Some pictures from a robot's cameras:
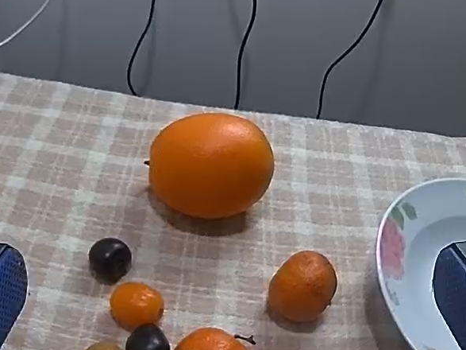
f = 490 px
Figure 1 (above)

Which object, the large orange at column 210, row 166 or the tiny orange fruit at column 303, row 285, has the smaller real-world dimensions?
The tiny orange fruit
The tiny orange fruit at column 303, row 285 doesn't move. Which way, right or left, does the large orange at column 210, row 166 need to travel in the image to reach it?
Right
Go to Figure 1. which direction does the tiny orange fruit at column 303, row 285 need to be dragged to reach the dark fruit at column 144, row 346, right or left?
Left
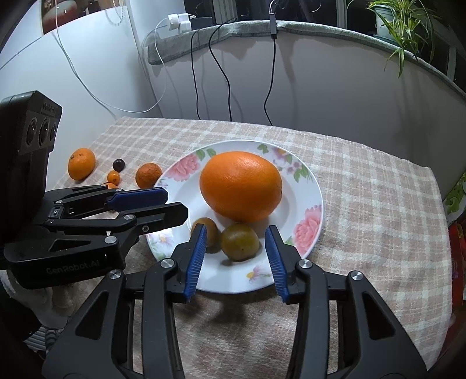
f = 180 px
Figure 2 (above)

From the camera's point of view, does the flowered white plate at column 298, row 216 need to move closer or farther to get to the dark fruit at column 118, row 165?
Farther
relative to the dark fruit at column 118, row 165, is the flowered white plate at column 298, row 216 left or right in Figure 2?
Right
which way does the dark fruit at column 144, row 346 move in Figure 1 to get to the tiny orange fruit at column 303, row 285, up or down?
Up
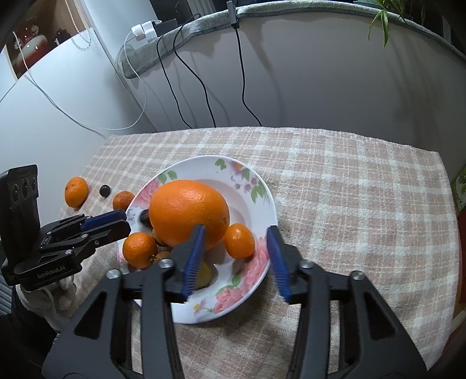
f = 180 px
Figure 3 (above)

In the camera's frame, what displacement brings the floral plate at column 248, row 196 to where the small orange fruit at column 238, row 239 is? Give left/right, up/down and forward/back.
0.4 inches left, then 1.1 inches down, then 1.8 inches back
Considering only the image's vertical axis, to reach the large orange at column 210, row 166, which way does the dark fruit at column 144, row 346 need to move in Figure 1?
Up
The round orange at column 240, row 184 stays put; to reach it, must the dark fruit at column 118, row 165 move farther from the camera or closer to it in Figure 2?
Closer
